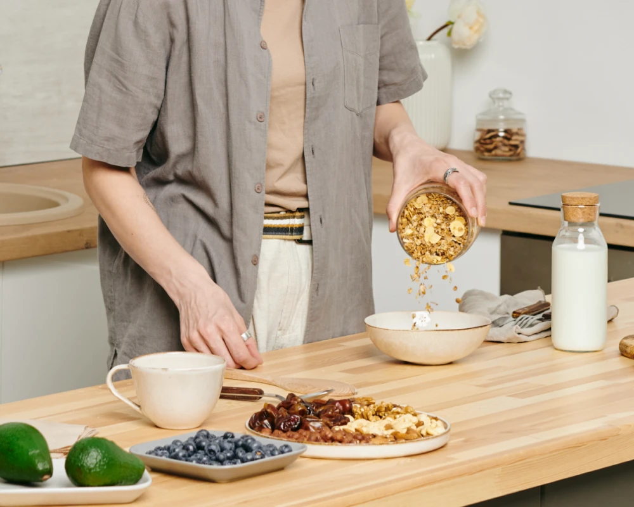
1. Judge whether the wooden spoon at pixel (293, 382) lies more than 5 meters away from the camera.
Nope
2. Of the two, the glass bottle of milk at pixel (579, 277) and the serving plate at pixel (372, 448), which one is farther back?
The glass bottle of milk
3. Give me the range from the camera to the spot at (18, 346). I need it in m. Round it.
3.53 meters
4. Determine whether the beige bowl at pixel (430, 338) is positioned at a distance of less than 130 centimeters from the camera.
Nope
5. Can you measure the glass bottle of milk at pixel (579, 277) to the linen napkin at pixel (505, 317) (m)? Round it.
0.18 meters
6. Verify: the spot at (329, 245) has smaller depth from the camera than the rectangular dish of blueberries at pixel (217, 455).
Nope
